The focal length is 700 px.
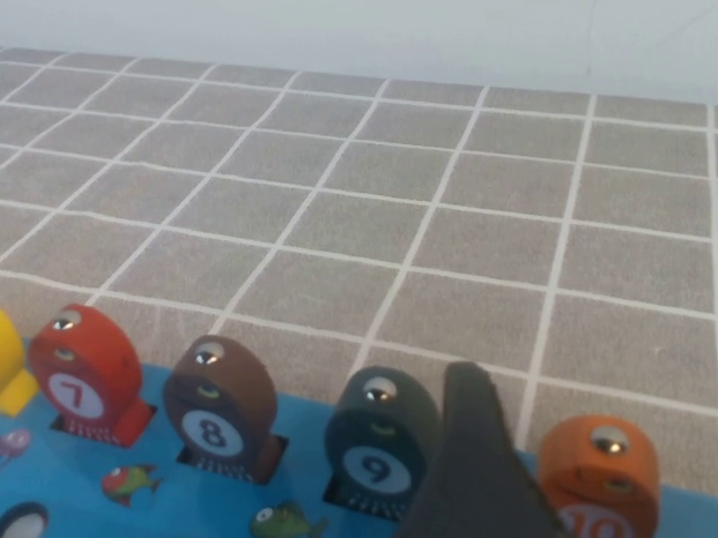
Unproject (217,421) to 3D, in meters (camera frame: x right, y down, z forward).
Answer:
(-0.032, 0.035, 0.158)

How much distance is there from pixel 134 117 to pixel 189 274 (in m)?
0.140

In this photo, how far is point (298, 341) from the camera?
21.5 centimetres

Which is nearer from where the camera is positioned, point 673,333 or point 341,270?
point 673,333

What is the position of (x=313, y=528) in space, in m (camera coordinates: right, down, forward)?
(-0.010, 0.059, 0.158)

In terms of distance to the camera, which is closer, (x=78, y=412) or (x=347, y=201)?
(x=78, y=412)

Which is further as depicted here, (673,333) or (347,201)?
(347,201)

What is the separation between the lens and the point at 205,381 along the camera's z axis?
0.150 meters

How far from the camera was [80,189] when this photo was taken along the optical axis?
0.297 metres

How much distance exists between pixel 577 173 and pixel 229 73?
7.87 inches

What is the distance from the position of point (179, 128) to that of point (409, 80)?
0.118m

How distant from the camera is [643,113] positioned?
1.021 ft

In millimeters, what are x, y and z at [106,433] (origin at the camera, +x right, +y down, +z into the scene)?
(-65, 43, 180)

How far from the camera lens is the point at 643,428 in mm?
185

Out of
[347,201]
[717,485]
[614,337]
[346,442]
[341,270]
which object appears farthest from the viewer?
[347,201]

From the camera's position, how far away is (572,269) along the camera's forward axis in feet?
0.766

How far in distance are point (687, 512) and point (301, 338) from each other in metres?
0.113

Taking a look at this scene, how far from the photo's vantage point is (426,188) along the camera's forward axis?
279 mm

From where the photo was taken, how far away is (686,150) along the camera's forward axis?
284 millimetres

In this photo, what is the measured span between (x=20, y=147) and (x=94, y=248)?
0.110 m

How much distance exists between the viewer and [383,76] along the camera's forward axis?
36.2 centimetres

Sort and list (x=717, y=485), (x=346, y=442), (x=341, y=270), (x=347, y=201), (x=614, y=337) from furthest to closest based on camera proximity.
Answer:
(x=347, y=201), (x=341, y=270), (x=614, y=337), (x=717, y=485), (x=346, y=442)

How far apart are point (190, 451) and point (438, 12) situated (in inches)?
9.56
